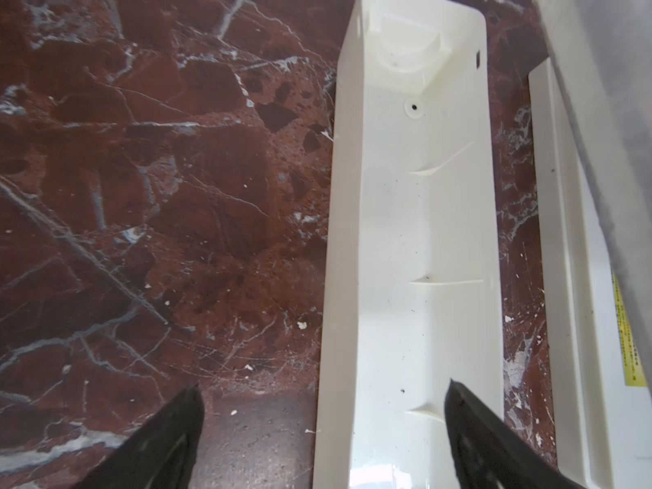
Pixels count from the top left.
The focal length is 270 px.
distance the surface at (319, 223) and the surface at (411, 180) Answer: 0.085 m
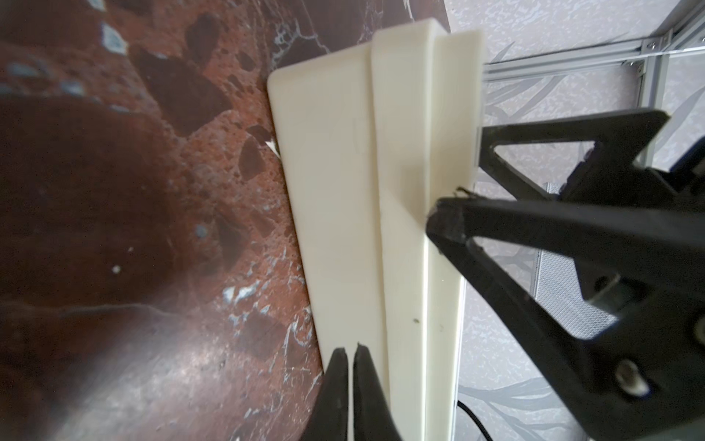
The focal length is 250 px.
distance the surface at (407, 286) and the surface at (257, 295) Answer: 0.074 m
